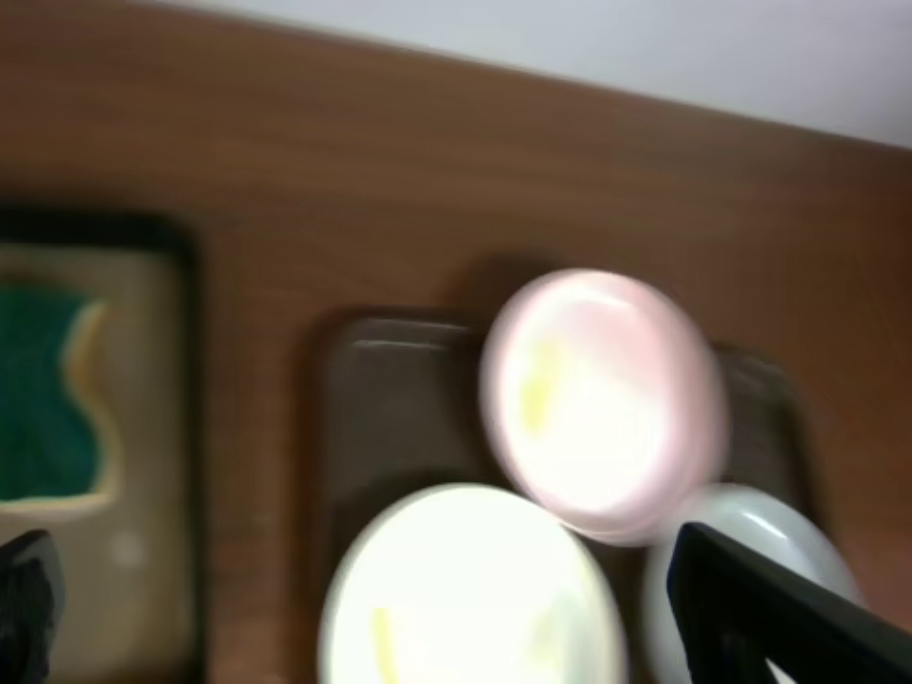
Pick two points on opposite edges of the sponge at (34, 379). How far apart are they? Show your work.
True size ≈ 12.1 cm
Edge pixels: (30, 286), (40, 515)
Size in pixels = √((40 − 30)² + (515 − 286)²) = 229 px
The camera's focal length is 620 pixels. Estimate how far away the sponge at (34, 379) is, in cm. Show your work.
Distance = focal length × true size ÷ size in pixels = 620 × 12.1 ÷ 229 = 32.8 cm
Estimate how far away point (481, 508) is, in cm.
39.1
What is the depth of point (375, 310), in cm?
42.9
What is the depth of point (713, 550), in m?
0.085
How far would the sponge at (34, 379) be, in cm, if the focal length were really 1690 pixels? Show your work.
Distance = focal length × true size ÷ size in pixels = 1690 × 12.1 ÷ 229 = 89.3 cm
